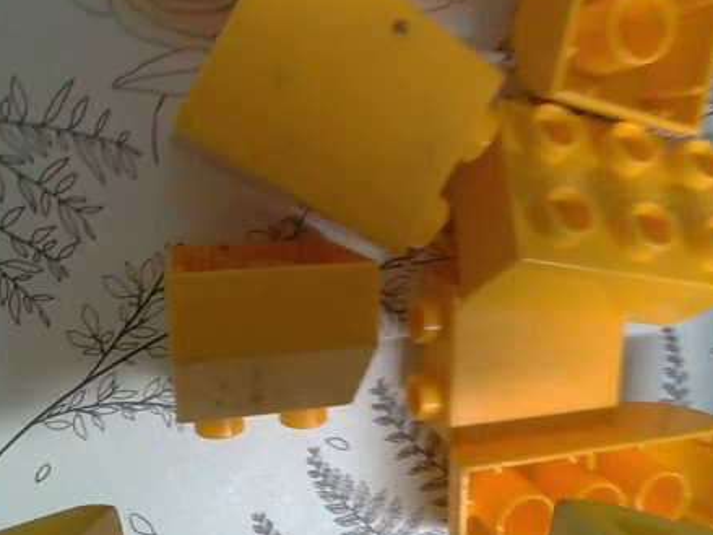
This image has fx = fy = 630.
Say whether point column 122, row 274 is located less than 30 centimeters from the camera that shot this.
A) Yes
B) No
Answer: A) Yes
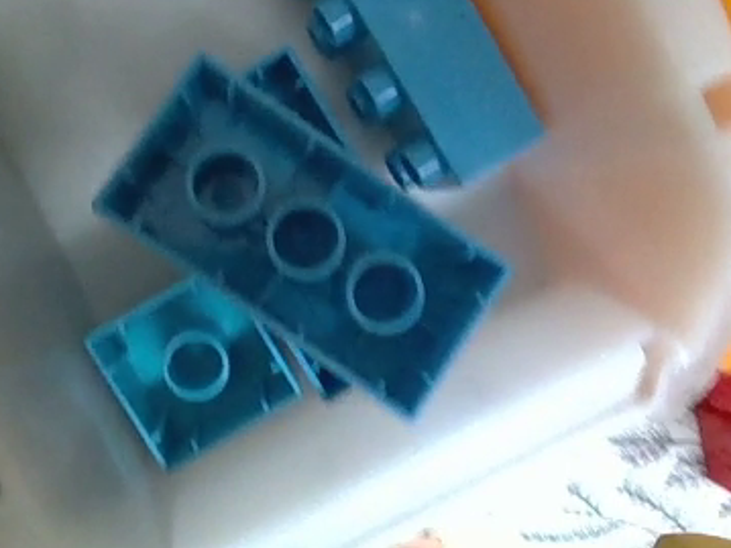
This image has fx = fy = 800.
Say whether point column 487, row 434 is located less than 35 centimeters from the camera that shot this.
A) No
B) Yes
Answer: B) Yes
